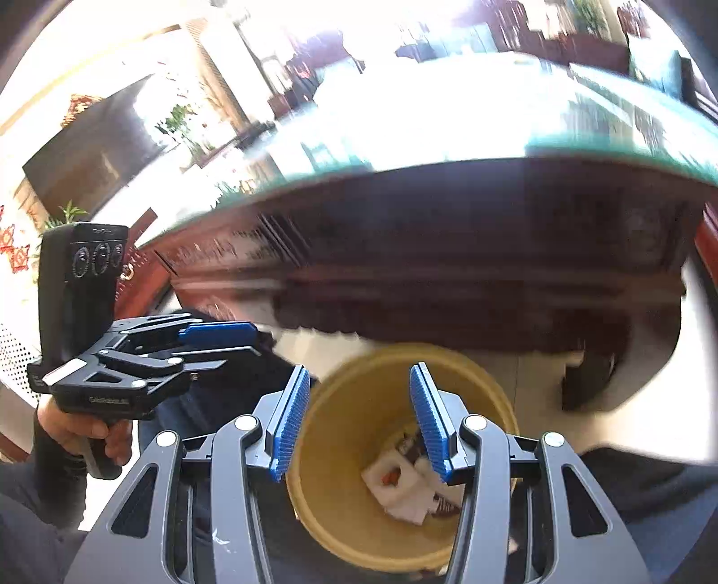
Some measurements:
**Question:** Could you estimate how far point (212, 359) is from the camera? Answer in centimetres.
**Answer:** The depth is 14.3 centimetres.

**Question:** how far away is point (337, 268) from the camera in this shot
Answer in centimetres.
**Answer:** Roughly 32.8 centimetres.

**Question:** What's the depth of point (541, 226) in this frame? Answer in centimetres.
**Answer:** I'd say 17.8 centimetres.

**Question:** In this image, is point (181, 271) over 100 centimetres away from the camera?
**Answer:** no

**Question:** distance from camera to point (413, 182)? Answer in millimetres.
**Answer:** Maybe 192 millimetres.

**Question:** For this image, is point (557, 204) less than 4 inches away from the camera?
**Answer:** no

